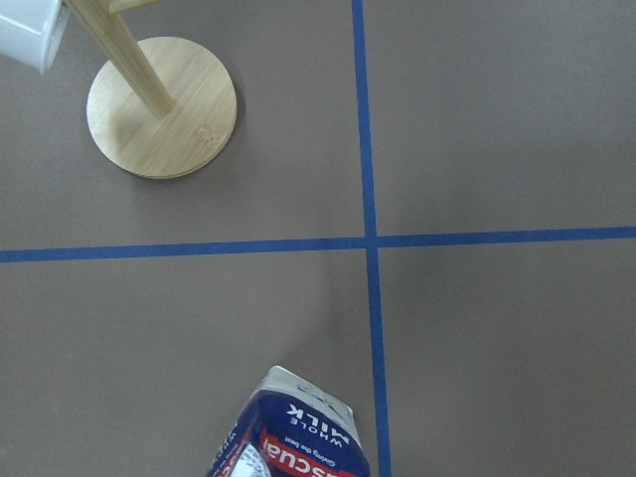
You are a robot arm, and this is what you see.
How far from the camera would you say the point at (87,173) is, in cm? Approx. 39.6 centimeters
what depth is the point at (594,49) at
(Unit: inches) Approx. 16.5 inches
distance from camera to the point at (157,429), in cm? Approx. 36.7 centimeters
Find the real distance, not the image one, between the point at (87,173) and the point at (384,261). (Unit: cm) Approx. 26.4 centimeters
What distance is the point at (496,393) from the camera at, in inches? Approx. 14.7 inches
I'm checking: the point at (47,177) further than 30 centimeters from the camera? Yes
